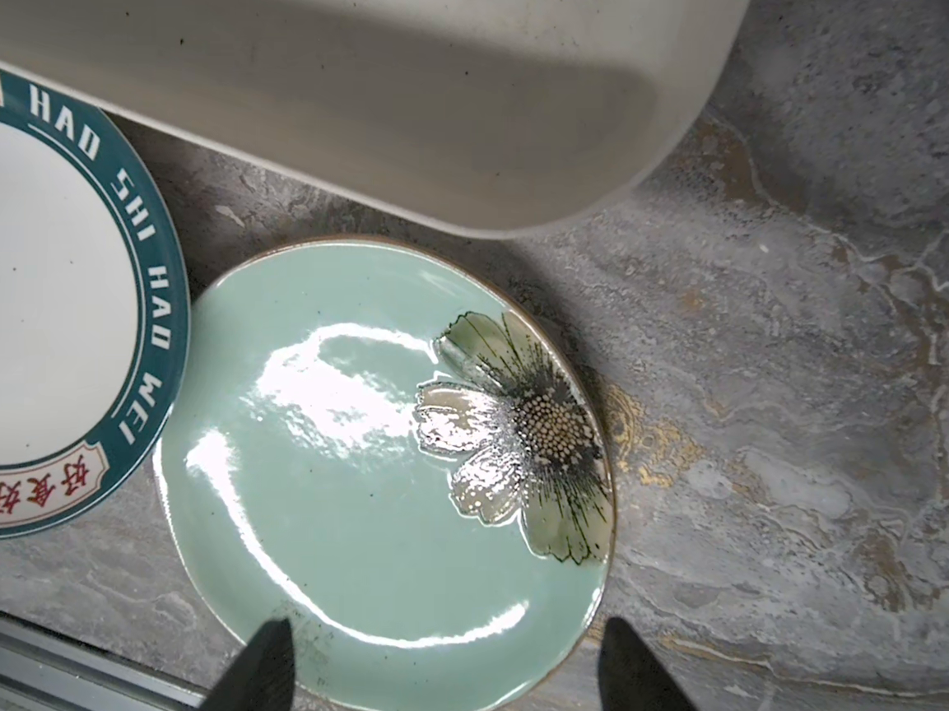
Question: Left or right: which way must the jaws travel to line up with the mint flower plate seen at (383, 473)?
Answer: Left, judging by the image.

